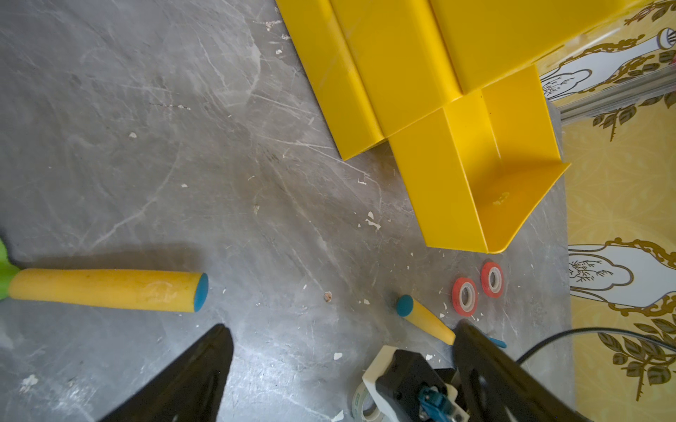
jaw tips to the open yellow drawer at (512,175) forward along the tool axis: 214 millimetres.
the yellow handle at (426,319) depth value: 291 millimetres.
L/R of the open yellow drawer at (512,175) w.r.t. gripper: Right.
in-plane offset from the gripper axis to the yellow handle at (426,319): Right by 107 millimetres, down by 162 millimetres.
